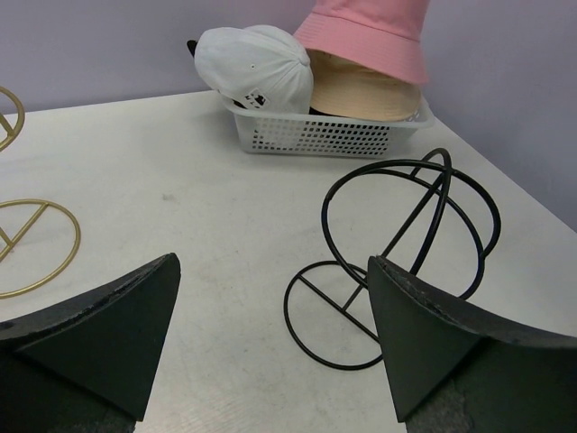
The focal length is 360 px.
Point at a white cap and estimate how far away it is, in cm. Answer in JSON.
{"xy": [257, 65], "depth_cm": 46.8}
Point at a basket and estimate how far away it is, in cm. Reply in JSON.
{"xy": [265, 133], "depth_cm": 55.4}
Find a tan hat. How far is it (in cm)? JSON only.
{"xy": [349, 89], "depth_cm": 54.2}
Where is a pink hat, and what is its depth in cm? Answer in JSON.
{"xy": [375, 33], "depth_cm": 49.8}
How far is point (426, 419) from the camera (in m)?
0.087
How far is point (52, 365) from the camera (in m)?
0.069
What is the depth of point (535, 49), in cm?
65.3
